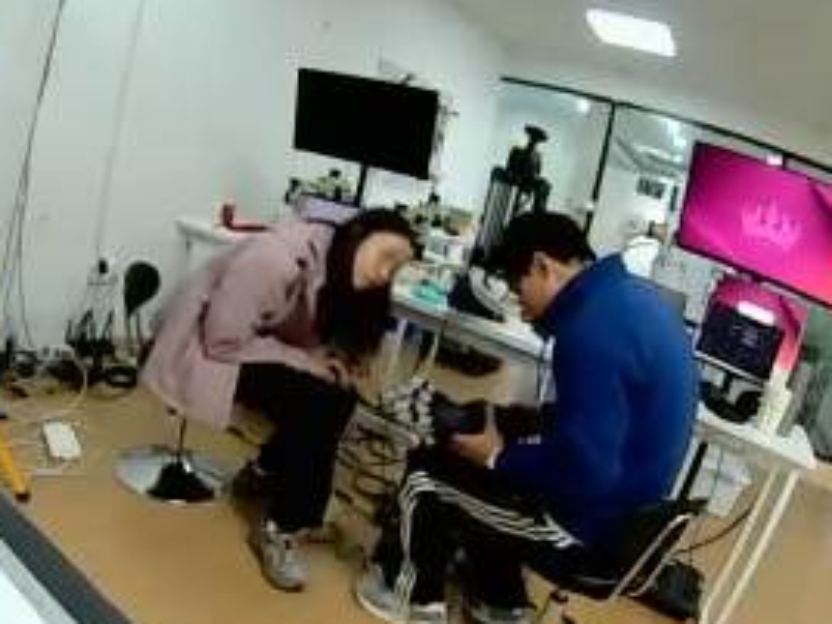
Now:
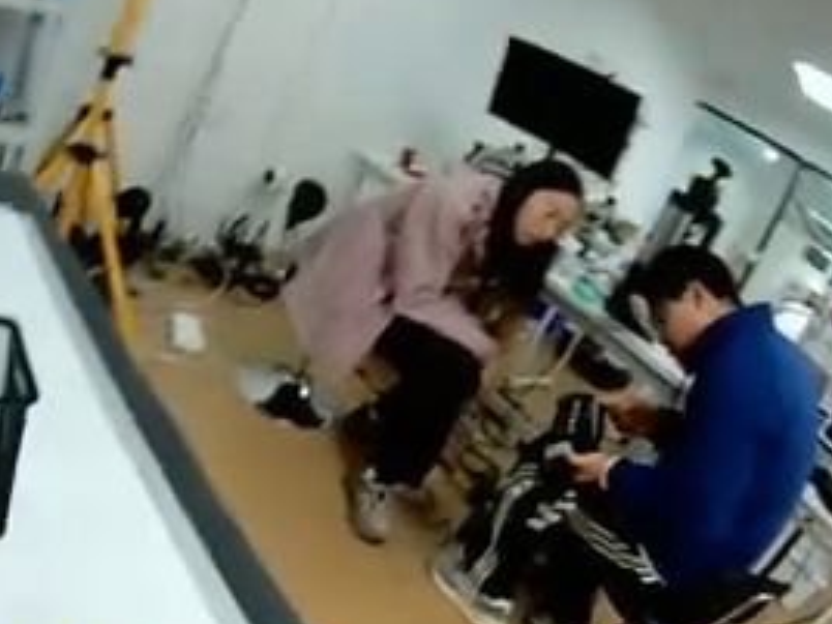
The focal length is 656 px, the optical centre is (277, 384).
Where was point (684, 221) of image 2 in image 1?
[512, 195]
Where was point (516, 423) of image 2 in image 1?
[398, 435]
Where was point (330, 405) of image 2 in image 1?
[216, 472]
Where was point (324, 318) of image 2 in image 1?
[188, 391]
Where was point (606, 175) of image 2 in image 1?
[424, 174]
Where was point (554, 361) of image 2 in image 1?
[420, 364]
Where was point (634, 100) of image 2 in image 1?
[434, 96]
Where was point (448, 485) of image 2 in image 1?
[351, 513]
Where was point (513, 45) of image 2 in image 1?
[304, 75]
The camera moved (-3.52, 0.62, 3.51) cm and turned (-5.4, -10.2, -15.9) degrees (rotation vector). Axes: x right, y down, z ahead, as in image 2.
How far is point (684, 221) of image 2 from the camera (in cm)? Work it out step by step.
Match in image 1: (512, 195)
Lens distortion: too large to triangulate
Depth ≈ 350.2 cm
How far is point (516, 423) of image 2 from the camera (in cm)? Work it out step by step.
Match in image 1: (398, 435)
Lens distortion: too large to triangulate
Depth ≈ 254.6 cm
